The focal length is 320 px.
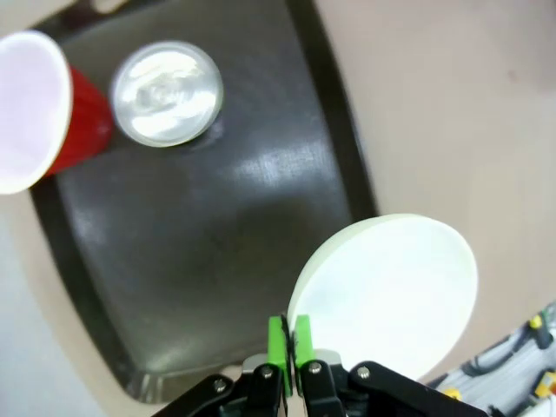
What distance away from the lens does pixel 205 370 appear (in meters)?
0.288

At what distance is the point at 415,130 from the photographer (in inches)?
10.99

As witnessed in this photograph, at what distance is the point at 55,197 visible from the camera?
23.2cm

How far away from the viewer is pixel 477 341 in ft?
1.127

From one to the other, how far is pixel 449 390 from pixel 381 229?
0.632m

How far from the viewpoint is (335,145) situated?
0.266m

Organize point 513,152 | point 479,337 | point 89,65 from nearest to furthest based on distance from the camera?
point 89,65, point 513,152, point 479,337

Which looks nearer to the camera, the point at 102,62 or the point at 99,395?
the point at 102,62

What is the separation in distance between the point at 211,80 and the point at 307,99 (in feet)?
0.456

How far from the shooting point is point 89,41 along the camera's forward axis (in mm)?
217

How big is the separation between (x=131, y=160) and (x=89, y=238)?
0.082m

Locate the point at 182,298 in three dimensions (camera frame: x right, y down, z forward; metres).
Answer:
(-0.086, 0.077, 0.271)

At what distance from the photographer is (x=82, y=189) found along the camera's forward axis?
240 millimetres

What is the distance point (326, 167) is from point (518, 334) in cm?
67.6

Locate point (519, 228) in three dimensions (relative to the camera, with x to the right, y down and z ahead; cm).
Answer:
(31.2, 2.0, 32.4)

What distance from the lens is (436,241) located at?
14.4 cm

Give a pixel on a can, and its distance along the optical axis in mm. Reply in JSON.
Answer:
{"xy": [167, 95], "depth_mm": 132}

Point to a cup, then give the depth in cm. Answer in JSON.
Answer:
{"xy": [43, 114], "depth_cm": 13.6}

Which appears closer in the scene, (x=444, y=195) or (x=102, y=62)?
(x=102, y=62)
